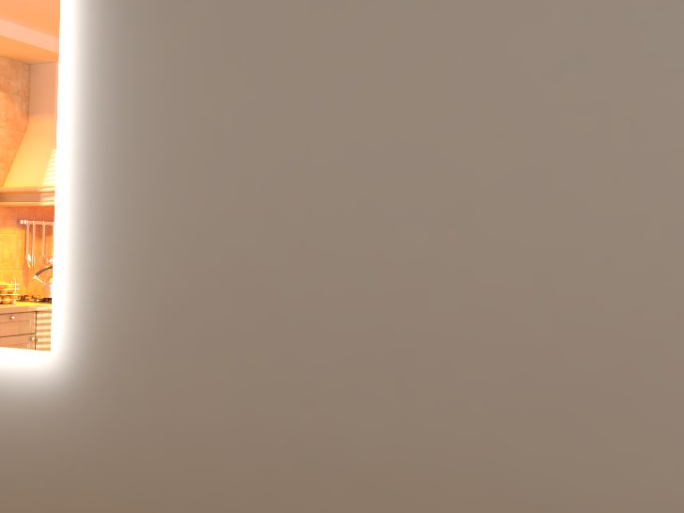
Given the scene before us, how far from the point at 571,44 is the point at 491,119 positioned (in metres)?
0.27

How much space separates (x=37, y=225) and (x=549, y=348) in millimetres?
4839

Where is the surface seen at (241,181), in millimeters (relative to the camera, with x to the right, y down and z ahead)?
(-305, -227, 2518)

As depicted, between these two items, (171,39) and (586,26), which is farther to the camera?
(171,39)

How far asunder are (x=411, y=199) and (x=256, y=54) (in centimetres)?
67

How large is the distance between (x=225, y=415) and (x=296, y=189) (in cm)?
72

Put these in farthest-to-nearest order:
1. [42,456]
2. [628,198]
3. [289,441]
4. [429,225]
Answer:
[42,456] > [289,441] > [429,225] > [628,198]

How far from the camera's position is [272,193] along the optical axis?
248cm

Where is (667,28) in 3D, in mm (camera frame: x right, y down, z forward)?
(792, -556, 2042)

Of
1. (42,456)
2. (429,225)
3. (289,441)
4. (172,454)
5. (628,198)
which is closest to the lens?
(628,198)

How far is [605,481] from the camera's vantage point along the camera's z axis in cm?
210

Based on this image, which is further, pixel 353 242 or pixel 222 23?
pixel 222 23

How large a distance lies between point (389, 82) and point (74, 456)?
161 cm

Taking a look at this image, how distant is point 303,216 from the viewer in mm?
2435

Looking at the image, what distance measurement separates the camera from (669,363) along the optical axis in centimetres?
205

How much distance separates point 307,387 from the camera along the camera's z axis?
243 centimetres

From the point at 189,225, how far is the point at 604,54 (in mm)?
1307

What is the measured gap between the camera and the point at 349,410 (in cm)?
238

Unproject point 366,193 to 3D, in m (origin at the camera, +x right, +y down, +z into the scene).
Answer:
(0.07, -0.18, 2.36)

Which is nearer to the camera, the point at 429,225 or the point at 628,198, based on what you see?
the point at 628,198

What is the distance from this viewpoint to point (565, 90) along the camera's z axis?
2.14 metres

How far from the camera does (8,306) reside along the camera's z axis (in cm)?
529

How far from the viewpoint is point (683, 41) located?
6.65ft
